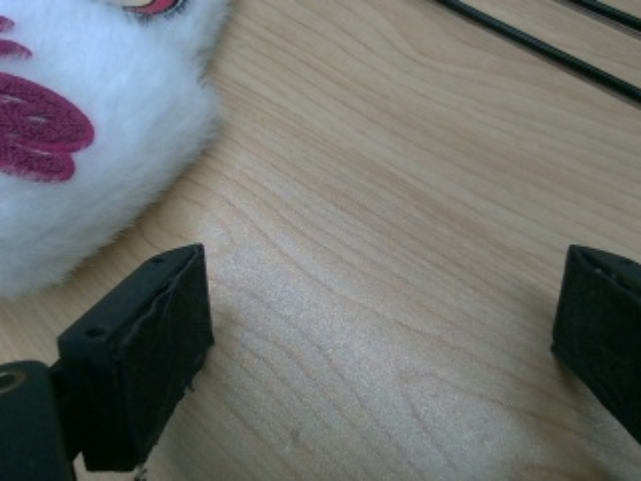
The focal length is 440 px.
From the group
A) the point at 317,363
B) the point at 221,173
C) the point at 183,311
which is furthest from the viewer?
the point at 221,173

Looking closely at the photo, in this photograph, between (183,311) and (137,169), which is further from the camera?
(137,169)

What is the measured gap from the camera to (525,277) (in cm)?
10.6

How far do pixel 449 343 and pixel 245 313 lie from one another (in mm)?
49

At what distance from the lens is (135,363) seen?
0.06 m

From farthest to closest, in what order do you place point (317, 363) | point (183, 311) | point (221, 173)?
point (221, 173) → point (317, 363) → point (183, 311)

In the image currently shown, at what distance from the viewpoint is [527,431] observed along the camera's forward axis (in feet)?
0.29

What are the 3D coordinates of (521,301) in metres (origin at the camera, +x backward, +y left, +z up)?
(-0.103, -0.049, -0.015)

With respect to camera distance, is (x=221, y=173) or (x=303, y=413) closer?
(x=303, y=413)

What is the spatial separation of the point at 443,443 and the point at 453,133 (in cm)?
8.6

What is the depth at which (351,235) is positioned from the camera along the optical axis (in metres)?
0.11

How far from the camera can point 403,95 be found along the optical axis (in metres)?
0.14

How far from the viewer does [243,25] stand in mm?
158

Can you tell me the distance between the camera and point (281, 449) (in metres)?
0.09

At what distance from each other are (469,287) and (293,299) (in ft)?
0.14

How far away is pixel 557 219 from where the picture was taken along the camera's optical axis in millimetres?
113

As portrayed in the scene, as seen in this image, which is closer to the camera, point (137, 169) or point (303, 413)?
point (303, 413)

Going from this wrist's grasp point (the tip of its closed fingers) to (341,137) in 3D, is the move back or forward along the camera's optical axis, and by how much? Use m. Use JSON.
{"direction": "forward", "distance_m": 0.019}

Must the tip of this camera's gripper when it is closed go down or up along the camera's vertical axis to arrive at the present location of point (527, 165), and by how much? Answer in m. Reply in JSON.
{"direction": "up", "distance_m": 0.028}

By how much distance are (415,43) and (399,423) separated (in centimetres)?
12.3

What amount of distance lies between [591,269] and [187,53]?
5.35 inches

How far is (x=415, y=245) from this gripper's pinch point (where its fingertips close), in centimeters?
1.1

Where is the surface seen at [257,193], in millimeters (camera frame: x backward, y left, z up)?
(-123, 17, 13)

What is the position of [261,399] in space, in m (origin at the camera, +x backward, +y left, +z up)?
(-0.096, 0.013, -0.035)

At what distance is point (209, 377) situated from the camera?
0.326ft

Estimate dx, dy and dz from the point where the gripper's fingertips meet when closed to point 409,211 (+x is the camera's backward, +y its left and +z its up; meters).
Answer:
(-0.005, -0.009, 0.014)

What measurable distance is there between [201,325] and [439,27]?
132 millimetres
